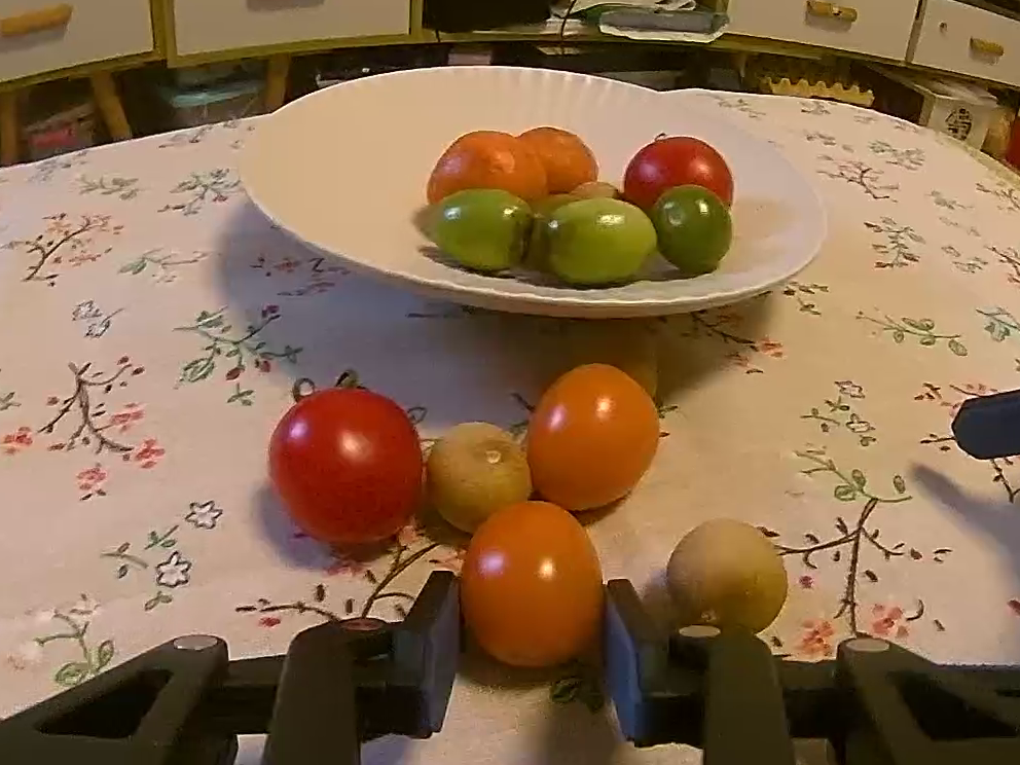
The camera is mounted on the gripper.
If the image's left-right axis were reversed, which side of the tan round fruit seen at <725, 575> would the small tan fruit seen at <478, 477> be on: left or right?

Right.

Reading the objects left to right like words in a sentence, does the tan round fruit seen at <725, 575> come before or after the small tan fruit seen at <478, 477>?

After.

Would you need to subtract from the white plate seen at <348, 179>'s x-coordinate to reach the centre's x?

No.

